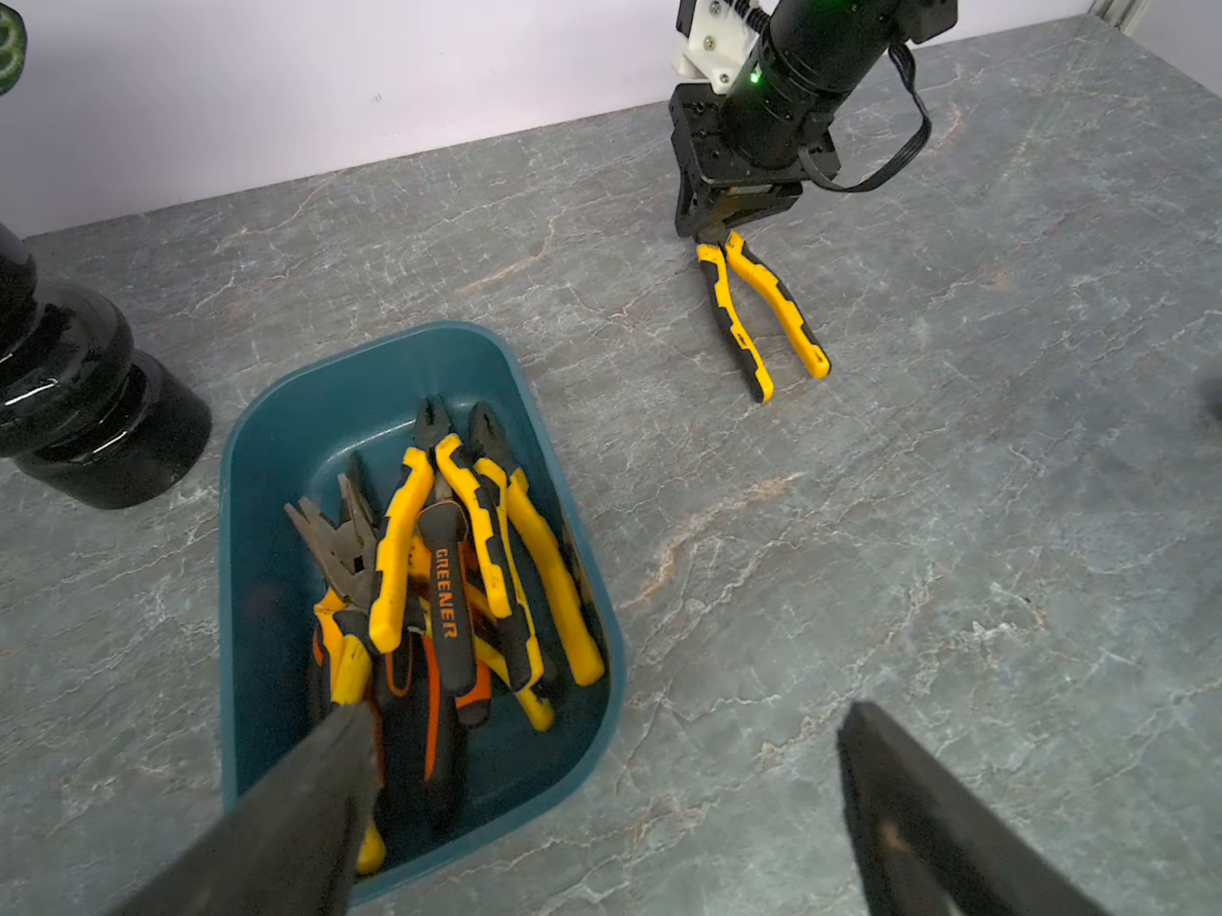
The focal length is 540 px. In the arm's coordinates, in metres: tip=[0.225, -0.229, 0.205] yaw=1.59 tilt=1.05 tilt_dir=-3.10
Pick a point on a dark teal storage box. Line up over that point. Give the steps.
Dark teal storage box: pixel (317, 419)
Going straight down, the gripper lands at: (615, 781)
Error right in the picture ≈ -0.178 m
Error up in the picture ≈ 0.177 m
Picture right, in the arm's axes = (cos(yaw), sin(yaw)) = (cos(1.59), sin(1.59)) = (-0.019, 1.000)
Picture up, in the arm's axes = (-sin(yaw), cos(yaw)) = (-1.000, -0.019)
Move = error right × picture right + error up × picture up = -0.178 × (-0.019, 1.000) + 0.177 × (-1.000, -0.019) = (-0.174, -0.181) m
Goal = tip + move = (0.225, -0.229) + (-0.174, -0.181) = (0.051, -0.410) m
Length of the move = √((-0.174)² + (-0.181)²) = 0.251 m
Lined up to begin with (within 0.02 m)? 0.251 ≥ 0.02, so no
